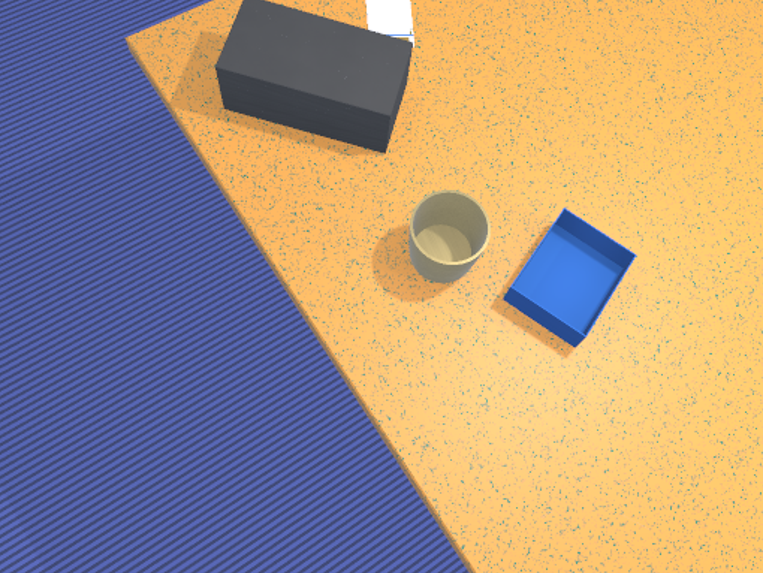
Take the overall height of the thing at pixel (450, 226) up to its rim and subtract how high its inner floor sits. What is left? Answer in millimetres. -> around 69 mm
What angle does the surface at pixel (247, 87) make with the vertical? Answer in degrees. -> around 0°
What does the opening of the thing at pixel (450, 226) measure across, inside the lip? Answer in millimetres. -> around 76 mm
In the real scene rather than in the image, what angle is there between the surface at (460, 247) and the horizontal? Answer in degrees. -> around 1°
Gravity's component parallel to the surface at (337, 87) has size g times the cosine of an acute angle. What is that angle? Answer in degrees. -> around 90°
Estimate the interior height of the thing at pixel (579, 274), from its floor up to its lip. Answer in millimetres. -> around 40 mm
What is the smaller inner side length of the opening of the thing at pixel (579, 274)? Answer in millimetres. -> around 90 mm
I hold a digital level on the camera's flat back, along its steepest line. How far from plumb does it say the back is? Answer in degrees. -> around 70°
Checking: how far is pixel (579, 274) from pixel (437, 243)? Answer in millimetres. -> around 161 mm
